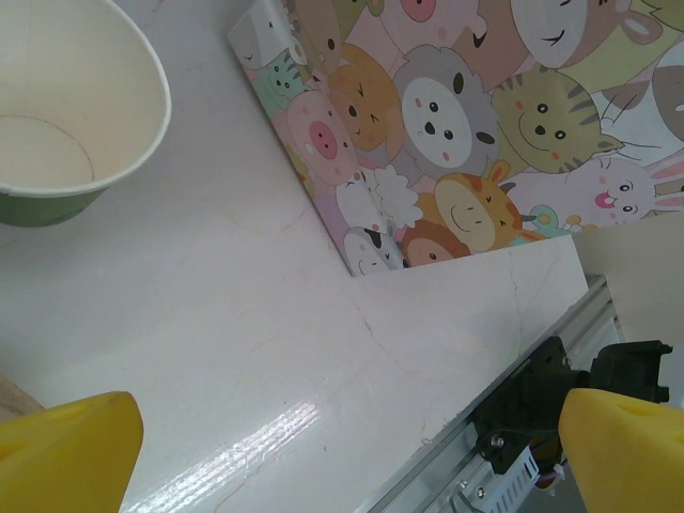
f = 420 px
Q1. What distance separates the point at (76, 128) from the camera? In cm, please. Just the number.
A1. 23.1

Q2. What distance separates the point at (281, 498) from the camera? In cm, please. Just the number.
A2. 28.2

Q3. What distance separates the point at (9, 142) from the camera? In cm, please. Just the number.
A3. 22.0

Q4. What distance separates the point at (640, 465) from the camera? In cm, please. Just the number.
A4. 7.0

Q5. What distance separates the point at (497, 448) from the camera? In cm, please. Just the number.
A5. 41.5

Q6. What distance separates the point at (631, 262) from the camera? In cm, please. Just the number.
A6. 64.6

